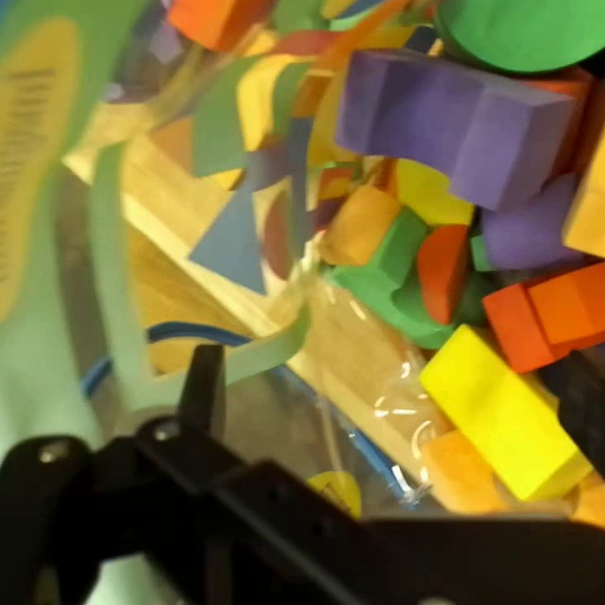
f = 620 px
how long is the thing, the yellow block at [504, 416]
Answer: about 0.083 m
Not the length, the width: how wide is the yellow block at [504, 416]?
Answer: about 0.040 m
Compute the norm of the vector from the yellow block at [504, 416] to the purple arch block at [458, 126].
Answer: about 0.128 m
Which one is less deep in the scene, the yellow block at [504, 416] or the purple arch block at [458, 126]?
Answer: the purple arch block
